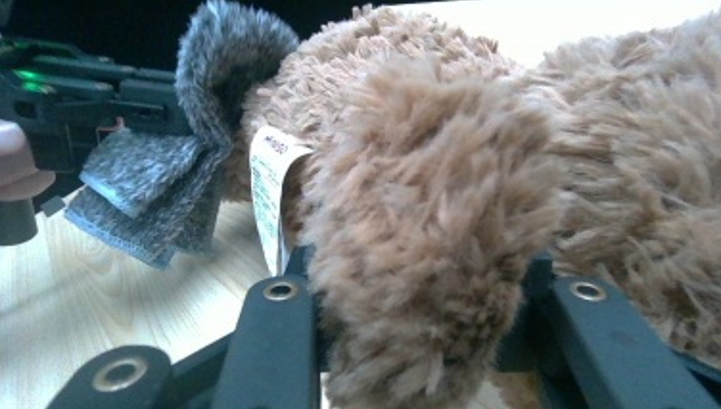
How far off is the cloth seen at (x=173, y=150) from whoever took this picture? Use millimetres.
About 211 millimetres.

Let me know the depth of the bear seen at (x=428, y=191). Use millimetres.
About 71 millimetres.

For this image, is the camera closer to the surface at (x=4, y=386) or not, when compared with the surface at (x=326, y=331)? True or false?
False.

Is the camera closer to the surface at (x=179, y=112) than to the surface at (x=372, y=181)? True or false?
False.

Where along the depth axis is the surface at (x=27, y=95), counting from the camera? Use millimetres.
About 197 millimetres.

